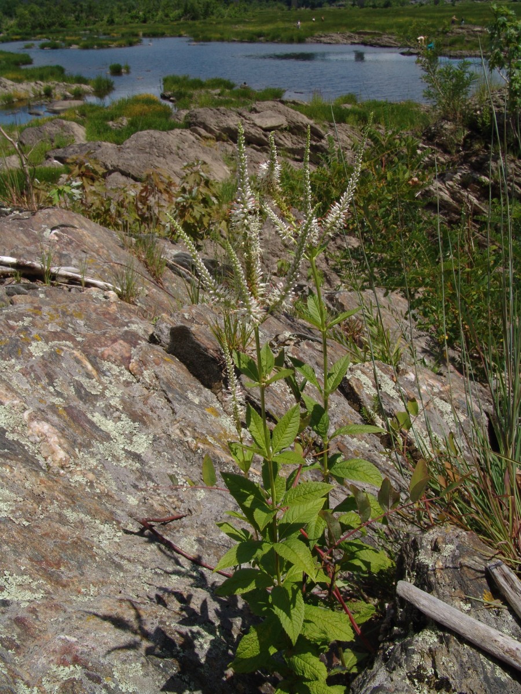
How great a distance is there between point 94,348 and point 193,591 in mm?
1513

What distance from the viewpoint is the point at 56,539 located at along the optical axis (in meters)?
1.92

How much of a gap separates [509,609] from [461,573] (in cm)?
18

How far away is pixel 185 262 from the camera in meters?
5.64

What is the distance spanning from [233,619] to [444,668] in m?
0.78

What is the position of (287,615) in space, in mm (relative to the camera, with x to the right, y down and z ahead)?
(82, 820, 1593)

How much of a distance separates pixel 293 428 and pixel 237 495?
299 millimetres

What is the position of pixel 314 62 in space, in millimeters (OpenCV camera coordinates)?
(3759, -19761, 36219)

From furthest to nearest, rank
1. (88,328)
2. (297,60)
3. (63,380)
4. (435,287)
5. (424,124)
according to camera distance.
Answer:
1. (297,60)
2. (424,124)
3. (435,287)
4. (88,328)
5. (63,380)

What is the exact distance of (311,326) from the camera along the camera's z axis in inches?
185

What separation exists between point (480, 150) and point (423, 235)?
597 cm

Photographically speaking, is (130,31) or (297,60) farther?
(130,31)

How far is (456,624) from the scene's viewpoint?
5.63ft

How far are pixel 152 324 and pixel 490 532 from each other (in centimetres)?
247

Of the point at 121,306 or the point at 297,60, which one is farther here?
the point at 297,60

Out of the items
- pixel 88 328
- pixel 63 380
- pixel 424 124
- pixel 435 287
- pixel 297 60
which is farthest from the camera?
pixel 297 60

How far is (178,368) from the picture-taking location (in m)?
3.18

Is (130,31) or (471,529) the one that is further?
(130,31)

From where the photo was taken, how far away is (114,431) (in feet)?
8.48

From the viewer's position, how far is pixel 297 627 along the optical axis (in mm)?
1569

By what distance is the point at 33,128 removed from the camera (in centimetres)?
1705

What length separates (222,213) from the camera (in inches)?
279

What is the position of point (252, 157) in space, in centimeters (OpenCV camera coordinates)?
(-19, -451, 1238)
